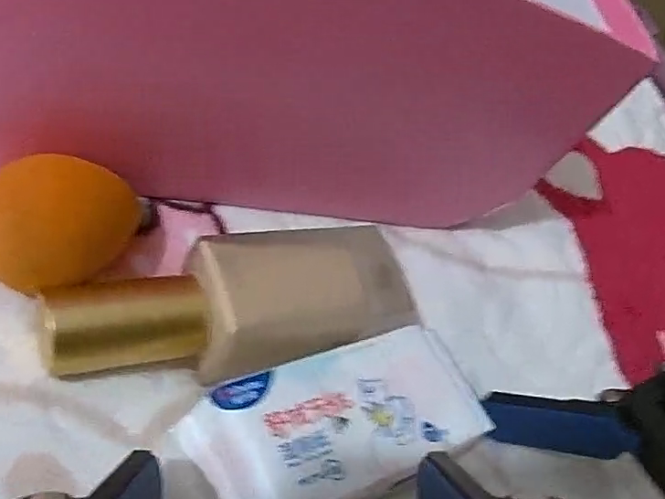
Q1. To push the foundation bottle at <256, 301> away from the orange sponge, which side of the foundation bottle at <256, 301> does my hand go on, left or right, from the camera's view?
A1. Left.

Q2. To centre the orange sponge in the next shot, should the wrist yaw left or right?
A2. Left.

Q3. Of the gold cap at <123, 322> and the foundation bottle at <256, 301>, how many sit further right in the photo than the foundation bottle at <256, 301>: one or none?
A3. None.

